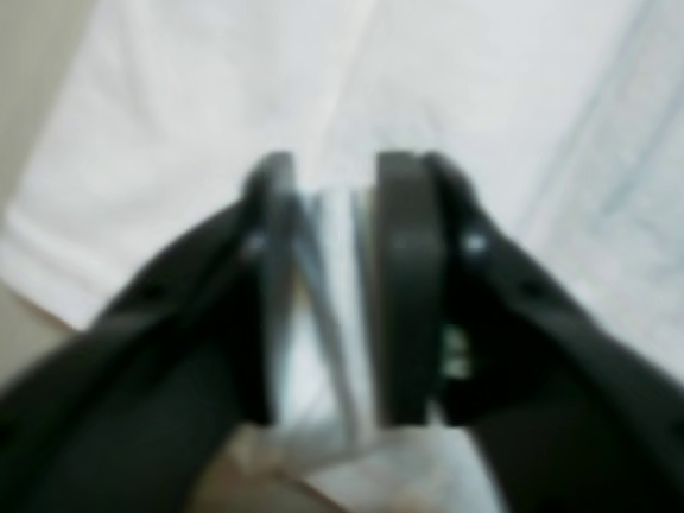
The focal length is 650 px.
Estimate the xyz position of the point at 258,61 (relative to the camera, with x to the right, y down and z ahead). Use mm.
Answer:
(-22, -51, 165)

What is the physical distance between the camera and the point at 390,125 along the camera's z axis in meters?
0.16

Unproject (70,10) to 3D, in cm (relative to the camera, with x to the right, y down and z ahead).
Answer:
(-7.3, -6.7, 17.2)

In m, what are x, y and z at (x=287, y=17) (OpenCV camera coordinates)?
(-0.014, -0.061, 0.162)

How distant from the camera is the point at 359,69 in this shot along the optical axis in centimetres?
16.2

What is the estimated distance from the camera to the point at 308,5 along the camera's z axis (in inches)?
6.32

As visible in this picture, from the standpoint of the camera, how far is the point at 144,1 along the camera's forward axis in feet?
0.55

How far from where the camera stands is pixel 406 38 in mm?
158

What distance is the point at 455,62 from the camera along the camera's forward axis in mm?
155

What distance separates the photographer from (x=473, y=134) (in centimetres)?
15.7

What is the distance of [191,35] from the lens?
6.56 inches

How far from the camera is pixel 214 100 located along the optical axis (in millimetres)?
169
